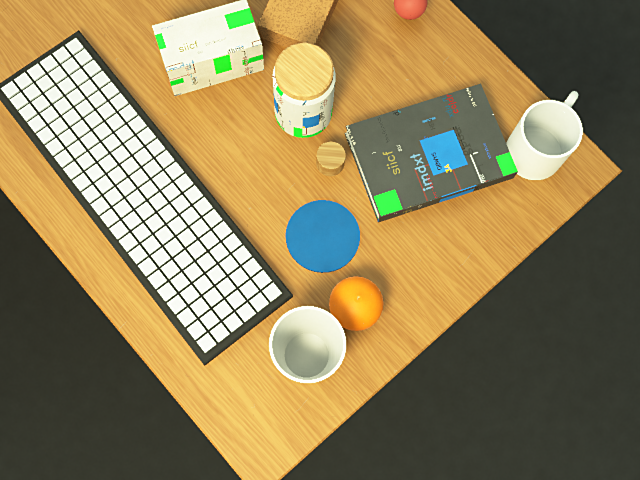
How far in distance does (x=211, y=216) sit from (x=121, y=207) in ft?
0.352

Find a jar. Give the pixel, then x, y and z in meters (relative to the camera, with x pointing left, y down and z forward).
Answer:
[303, 89], at (0.018, -0.166, 0.972)

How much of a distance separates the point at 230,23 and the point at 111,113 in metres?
0.182

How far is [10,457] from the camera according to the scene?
5.130 ft

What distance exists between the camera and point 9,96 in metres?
1.076

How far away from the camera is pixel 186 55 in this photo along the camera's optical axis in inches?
40.79

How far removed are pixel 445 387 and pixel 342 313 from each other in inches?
27.14

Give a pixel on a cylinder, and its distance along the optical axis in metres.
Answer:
[330,158], 1.054 metres

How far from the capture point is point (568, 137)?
1.058 metres

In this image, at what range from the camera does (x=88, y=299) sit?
1640 millimetres

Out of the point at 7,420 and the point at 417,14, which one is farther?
the point at 7,420

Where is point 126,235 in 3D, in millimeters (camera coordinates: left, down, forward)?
(228, -5, 1035)

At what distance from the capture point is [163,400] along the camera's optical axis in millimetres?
1596

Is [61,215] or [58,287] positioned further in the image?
[58,287]

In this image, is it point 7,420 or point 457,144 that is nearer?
point 457,144

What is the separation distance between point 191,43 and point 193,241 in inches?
9.22

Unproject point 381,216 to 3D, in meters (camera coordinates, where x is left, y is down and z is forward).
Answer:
(-0.073, -0.028, 1.042)

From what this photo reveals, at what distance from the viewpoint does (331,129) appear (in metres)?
1.094

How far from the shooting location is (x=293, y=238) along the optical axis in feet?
3.452
